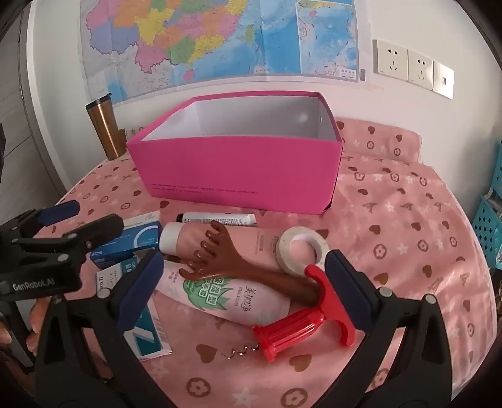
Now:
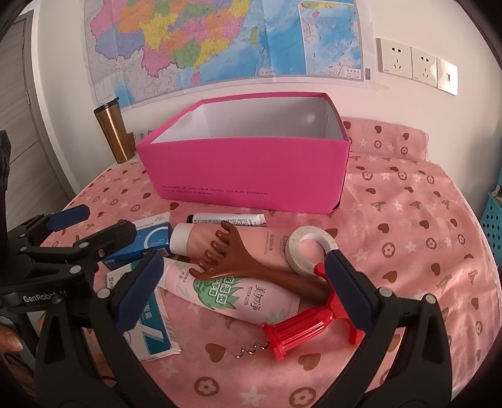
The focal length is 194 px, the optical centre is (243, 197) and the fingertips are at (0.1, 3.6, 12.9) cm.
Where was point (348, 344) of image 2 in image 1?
[339, 346]
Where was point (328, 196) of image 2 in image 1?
[319, 196]
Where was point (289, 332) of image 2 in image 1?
[280, 334]
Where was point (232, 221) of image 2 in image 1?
[222, 221]
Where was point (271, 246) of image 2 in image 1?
[262, 246]
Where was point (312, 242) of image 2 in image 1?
[303, 243]
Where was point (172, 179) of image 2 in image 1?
[162, 177]
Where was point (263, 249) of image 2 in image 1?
[253, 250]
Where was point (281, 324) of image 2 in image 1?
[272, 326]
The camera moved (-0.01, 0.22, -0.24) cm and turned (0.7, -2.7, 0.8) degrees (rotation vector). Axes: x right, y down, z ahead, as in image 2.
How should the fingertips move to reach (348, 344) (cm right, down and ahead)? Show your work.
Match in image 1: (339, 346)
Lens distortion: too large to triangulate
Depth ≈ 10.8 cm
Right of the camera ≈ 8.8 cm
Down from the camera ≈ 12.4 cm
Offset = (right, down, depth) - fingertips = (8.8, 12.4, 10.8) - (0.1, 3.6, 12.9) = (8.7, 8.8, -2.1) cm
Is that point where the fingertips would close? no
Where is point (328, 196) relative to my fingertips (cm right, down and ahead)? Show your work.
Match in image 1: (319, 196)
Lens distortion: small
With the camera's turn undone = (319, 196) rotated by (-0.7, 2.7, -0.8) degrees = (330, 197)
Disparity in x = 330 - 328 = 2 px, too small to triangulate
Depth ≈ 21.6 cm
Right of the camera ≈ 10.2 cm
Down from the camera ≈ -0.1 cm
Offset = (right, down, depth) - fingertips = (10.2, -0.1, 21.6) - (0.1, 3.6, 12.9) = (10.1, -3.7, 8.7) cm
Is that point where the fingertips would close? no
